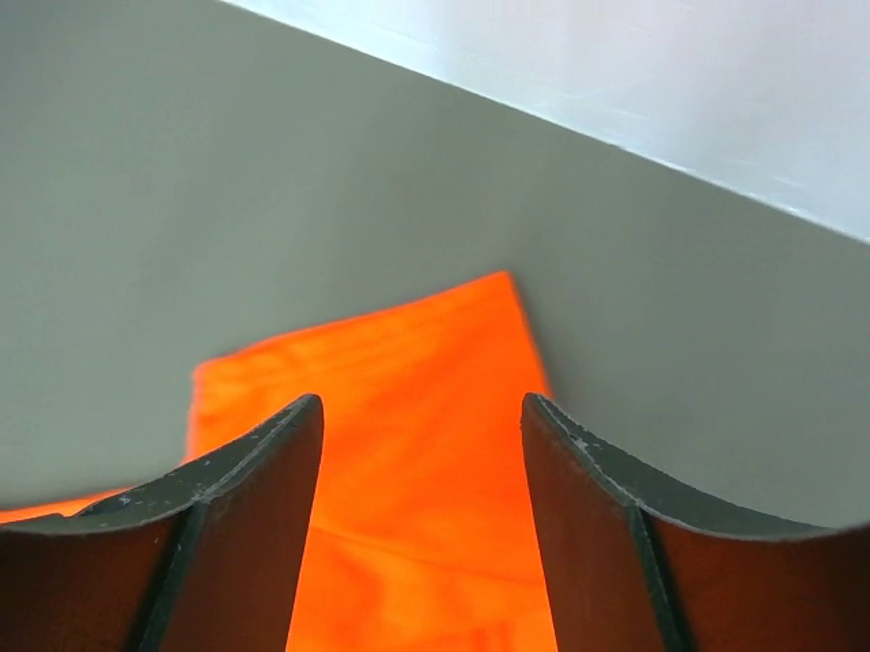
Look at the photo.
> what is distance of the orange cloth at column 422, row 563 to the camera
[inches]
8.4
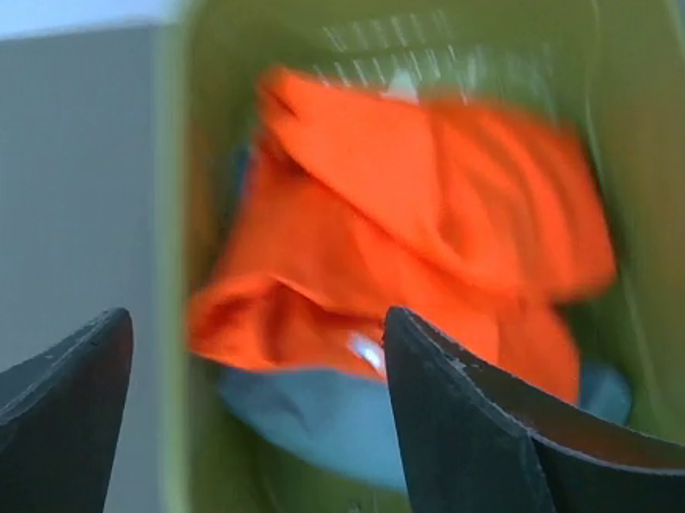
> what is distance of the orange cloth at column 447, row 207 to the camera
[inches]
14.4
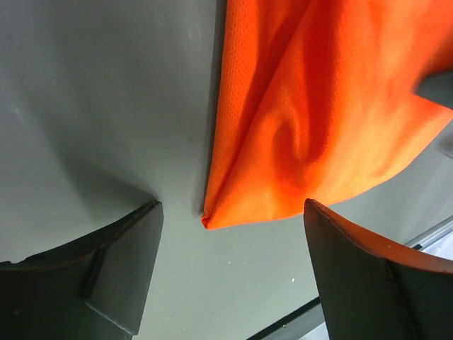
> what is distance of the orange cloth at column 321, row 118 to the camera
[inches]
5.6
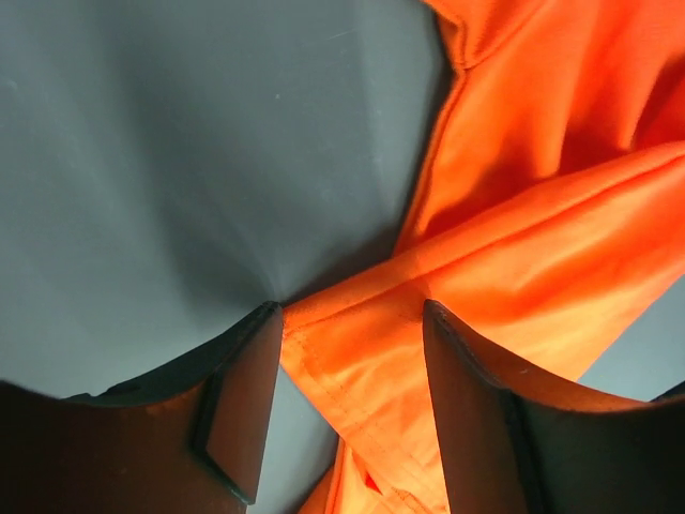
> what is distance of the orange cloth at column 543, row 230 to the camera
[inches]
6.1
